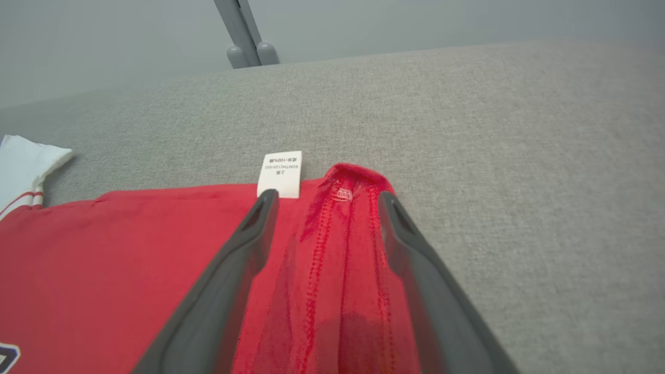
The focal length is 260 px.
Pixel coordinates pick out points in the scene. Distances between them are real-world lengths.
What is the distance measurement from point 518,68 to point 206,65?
0.612 meters

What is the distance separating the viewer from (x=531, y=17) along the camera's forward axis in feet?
1.477

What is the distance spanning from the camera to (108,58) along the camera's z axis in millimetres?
579

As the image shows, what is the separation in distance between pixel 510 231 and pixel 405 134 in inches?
3.49

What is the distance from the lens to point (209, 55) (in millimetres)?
564

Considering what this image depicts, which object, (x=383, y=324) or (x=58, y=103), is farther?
(x=58, y=103)

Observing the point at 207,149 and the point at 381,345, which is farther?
the point at 207,149

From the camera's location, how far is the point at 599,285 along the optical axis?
115 millimetres

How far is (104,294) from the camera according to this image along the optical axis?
0.464 feet

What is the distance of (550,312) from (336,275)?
0.330 feet

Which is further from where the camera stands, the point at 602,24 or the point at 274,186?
the point at 602,24

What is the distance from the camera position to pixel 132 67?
0.598m

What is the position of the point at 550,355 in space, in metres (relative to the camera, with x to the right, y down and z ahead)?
(0.095, 0.074, 0.104)

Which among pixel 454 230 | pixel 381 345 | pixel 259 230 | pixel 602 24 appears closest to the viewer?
pixel 259 230

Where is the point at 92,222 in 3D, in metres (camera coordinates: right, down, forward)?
(-0.165, 0.026, 0.169)

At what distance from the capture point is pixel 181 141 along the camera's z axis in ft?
0.691

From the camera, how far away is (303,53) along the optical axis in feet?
1.800

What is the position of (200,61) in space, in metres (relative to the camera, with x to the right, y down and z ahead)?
(-0.303, -0.284, 0.578)

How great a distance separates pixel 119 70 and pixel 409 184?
2.563ft

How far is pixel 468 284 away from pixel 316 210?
88 millimetres

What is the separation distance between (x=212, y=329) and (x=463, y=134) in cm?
18.0

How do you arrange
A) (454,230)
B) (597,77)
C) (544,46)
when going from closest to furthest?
(454,230) → (597,77) → (544,46)

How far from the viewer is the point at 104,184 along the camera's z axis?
0.634 ft
